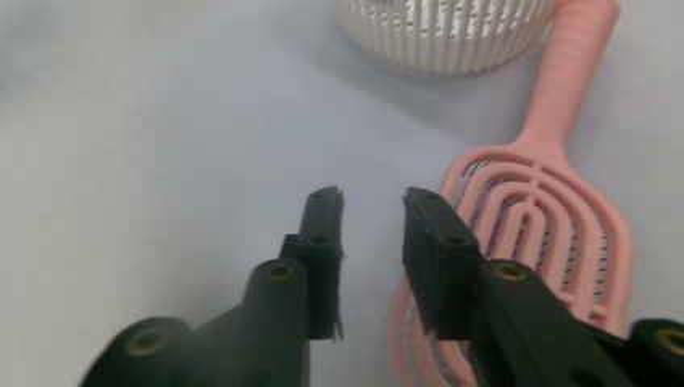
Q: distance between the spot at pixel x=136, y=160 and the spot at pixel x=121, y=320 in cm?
About 9.7 cm
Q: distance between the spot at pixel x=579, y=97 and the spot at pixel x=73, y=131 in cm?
About 30.6 cm
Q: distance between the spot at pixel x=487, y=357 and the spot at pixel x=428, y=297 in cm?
About 1.9 cm
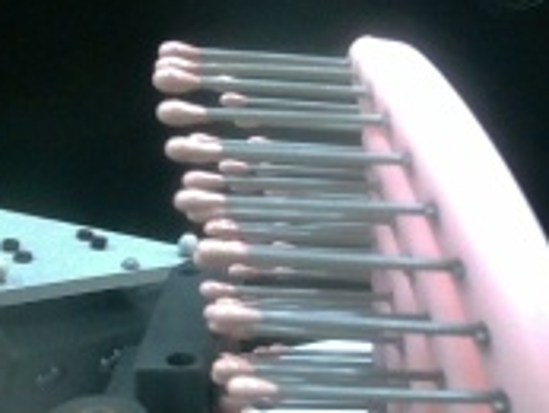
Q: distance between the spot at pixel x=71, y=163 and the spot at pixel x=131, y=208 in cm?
About 14.1 cm
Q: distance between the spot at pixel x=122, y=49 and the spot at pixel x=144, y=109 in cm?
About 11.3 cm
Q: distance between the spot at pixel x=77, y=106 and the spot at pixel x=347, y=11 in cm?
About 55.4 cm
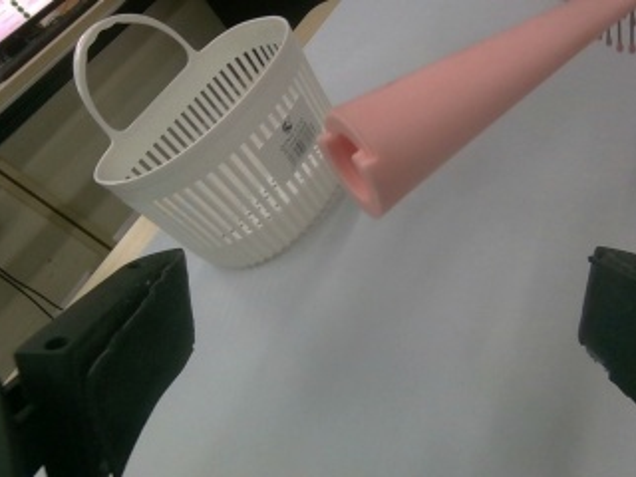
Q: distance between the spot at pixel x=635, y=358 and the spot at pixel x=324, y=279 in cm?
About 19.5 cm
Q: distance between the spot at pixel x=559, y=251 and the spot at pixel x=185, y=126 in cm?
About 26.3 cm
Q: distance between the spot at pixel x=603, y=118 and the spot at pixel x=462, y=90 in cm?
About 17.8 cm
